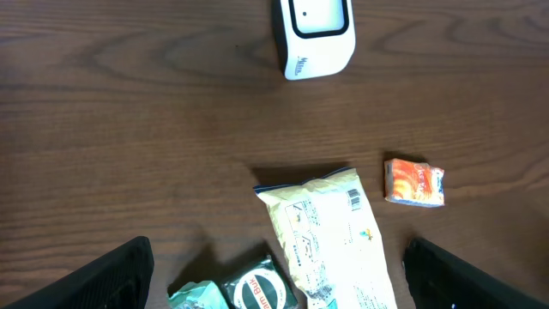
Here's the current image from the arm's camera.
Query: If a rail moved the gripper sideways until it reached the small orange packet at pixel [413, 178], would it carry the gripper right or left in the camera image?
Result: Right
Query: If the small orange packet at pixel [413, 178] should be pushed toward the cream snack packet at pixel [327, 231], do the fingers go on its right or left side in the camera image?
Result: Right
